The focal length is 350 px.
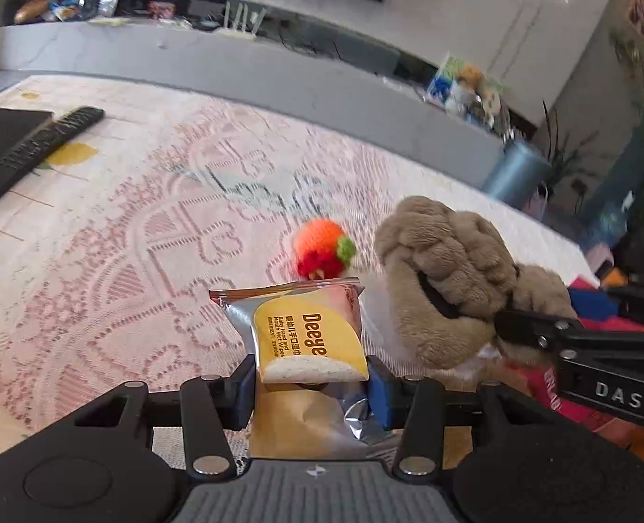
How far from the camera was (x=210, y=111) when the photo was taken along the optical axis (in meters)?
0.460

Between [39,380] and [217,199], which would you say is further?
[217,199]

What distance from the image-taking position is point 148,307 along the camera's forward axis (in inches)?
8.62

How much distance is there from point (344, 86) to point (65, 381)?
1627mm

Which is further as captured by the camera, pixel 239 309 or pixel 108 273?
pixel 108 273

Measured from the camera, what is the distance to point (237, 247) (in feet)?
0.945

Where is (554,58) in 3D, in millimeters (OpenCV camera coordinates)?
(1323, -1179, 1416)

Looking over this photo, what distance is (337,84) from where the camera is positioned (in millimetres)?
1492

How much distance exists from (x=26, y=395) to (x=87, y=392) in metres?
0.044

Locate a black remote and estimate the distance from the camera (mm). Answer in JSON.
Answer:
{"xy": [32, 153], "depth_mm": 269}

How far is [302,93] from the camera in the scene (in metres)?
1.528

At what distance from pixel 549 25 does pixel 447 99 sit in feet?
2.695

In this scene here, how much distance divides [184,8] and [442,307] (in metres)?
2.030

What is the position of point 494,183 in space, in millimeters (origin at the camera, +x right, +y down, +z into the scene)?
(887, -413, 1621)

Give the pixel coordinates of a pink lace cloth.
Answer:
(135,247)

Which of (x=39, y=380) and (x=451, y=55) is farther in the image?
(x=451, y=55)

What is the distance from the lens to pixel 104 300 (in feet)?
0.686

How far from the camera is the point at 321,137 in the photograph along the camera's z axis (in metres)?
0.506

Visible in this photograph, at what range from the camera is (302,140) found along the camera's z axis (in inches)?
18.68
